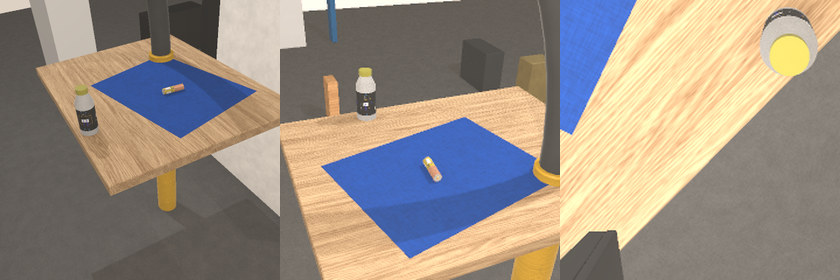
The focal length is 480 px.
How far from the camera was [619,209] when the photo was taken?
568 mm

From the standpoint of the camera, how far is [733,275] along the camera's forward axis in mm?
1521

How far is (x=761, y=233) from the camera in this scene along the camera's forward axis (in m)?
1.453

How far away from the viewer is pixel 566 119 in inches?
21.14

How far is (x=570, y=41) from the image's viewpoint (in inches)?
19.94

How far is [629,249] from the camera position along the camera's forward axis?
1540 millimetres
